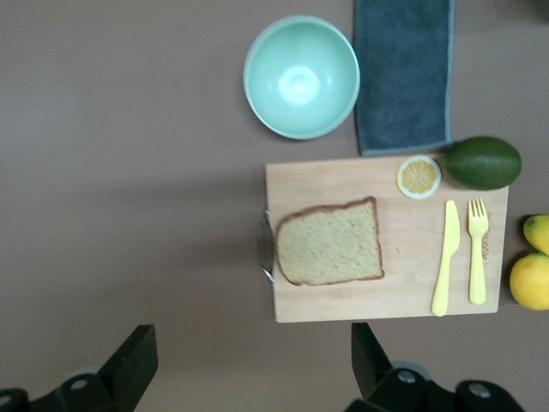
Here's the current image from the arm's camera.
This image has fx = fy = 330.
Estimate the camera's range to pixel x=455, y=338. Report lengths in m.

about 0.506 metres

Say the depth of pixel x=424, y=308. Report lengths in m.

about 0.492 metres

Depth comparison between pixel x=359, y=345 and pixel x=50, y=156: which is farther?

pixel x=50, y=156

